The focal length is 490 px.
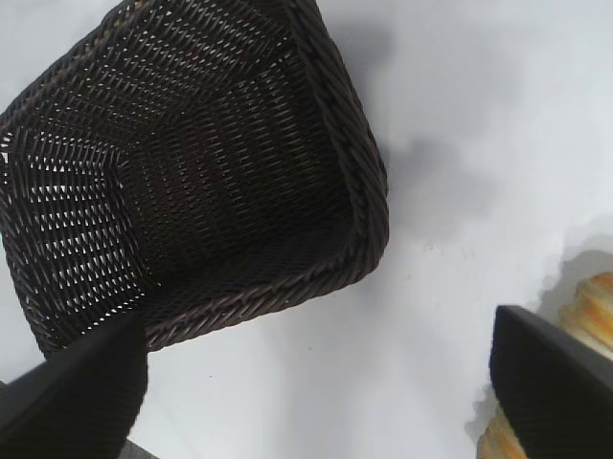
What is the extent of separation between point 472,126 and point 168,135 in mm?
241

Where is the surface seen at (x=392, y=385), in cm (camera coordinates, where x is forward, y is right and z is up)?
(32.5, 5.4, -11.0)

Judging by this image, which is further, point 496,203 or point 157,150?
point 157,150

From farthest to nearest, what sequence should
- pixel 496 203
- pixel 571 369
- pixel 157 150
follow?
pixel 157 150 > pixel 496 203 > pixel 571 369

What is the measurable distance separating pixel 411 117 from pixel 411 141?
0.016 metres

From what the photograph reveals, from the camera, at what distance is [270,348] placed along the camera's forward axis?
367 millimetres

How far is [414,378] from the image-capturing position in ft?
1.045

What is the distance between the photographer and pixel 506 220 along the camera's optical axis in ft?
0.975

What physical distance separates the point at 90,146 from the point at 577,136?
35.2 cm

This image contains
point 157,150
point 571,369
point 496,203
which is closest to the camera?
point 571,369

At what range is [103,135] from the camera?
0.398 m

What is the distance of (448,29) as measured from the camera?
1.041 ft

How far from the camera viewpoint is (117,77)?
1.121ft

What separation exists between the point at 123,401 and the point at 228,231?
10.74 inches

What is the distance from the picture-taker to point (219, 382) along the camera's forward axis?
0.386 m

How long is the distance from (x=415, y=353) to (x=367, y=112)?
16.5 centimetres

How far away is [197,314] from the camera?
0.894ft

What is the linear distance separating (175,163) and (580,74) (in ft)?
0.964

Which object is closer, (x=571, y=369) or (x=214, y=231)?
(x=571, y=369)

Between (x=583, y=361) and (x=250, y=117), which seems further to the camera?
(x=250, y=117)

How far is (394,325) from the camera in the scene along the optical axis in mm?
326

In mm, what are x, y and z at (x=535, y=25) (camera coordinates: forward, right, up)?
(294, 134, 115)

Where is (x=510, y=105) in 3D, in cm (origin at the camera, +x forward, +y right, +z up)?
(29.9, 12.1, 6.8)
